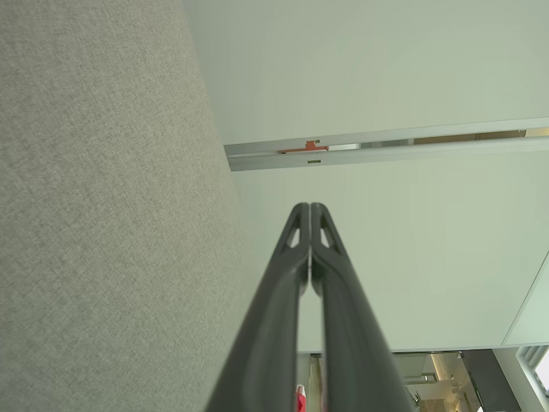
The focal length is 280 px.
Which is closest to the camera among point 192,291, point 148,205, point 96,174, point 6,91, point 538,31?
point 6,91

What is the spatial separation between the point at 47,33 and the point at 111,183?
0.313 ft

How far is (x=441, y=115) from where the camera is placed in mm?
640

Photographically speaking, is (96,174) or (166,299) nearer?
(96,174)

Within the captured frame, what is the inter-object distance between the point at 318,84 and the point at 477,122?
0.408 metres

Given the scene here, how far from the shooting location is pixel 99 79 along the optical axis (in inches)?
7.82

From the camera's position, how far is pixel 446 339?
1075 mm

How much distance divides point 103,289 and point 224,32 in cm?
61.0

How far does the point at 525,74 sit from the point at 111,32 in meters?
0.804

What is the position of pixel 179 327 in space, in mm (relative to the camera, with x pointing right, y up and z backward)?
(-89, -114, -274)

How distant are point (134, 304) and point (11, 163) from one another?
0.125 m

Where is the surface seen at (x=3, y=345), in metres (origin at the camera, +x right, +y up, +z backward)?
(-0.130, -0.067, -0.139)

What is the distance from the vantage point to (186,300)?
287mm

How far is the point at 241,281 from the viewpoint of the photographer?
0.444 m

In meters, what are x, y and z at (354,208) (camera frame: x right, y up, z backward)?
(0.237, -0.007, -0.802)

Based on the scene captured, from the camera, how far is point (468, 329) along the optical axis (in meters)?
1.030

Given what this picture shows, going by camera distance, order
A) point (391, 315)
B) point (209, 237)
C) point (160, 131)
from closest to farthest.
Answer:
point (160, 131) < point (209, 237) < point (391, 315)

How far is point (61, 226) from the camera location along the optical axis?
169 mm

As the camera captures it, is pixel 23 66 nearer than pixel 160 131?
Yes

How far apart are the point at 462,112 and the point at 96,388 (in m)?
0.802

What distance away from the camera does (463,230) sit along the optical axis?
31.27 inches

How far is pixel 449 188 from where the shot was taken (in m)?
0.730

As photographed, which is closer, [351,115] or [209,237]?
[209,237]
